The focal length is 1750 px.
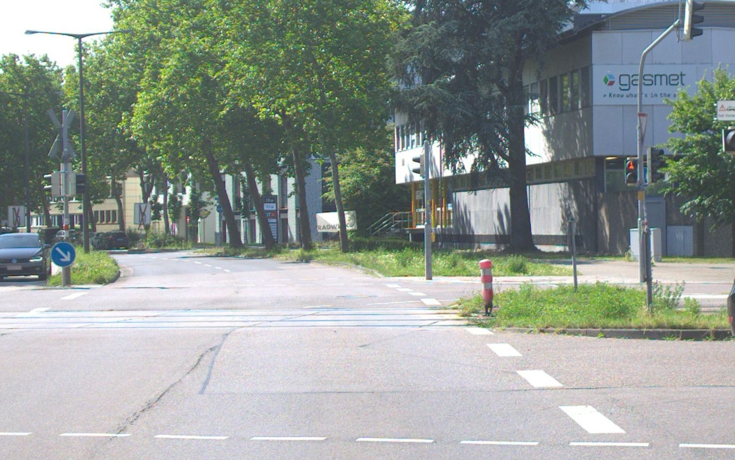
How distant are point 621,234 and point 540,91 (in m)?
6.32

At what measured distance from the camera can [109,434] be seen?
1217cm

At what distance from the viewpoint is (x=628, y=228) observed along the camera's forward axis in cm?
6608

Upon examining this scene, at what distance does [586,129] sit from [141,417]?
57.4m

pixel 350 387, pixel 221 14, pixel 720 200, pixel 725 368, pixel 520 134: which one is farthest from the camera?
pixel 221 14

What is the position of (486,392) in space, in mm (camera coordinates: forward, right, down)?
(14918, 1012, 1370)

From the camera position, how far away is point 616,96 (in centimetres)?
6627

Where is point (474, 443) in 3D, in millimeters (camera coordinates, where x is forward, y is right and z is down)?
(11498, 699, 1390)

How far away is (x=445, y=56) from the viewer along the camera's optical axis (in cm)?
6499

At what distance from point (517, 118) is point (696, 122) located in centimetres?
1043

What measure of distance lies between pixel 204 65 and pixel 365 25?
42.3 ft

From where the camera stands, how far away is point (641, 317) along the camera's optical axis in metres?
20.8

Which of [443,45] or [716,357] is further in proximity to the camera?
[443,45]

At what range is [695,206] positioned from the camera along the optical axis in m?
62.5

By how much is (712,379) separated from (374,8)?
48750 mm

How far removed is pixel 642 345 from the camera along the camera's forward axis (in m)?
19.1

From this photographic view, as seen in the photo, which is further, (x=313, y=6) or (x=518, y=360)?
(x=313, y=6)

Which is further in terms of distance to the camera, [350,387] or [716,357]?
[716,357]

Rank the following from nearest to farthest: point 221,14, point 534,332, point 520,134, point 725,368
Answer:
1. point 725,368
2. point 534,332
3. point 520,134
4. point 221,14

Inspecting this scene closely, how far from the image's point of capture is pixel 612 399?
14.0 m

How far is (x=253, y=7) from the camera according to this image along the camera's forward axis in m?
63.3

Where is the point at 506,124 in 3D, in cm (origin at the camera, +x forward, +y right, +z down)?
(6472, 515, -387)

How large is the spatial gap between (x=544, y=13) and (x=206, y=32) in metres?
17.0
